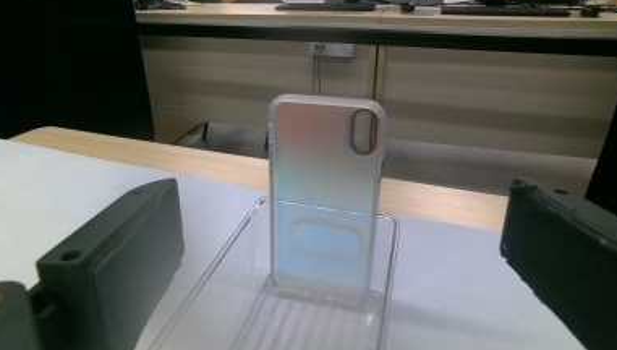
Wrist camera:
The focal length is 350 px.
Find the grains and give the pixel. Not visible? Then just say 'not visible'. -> not visible
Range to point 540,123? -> Point 540,123 appears at a camera distance of 1.33 metres.
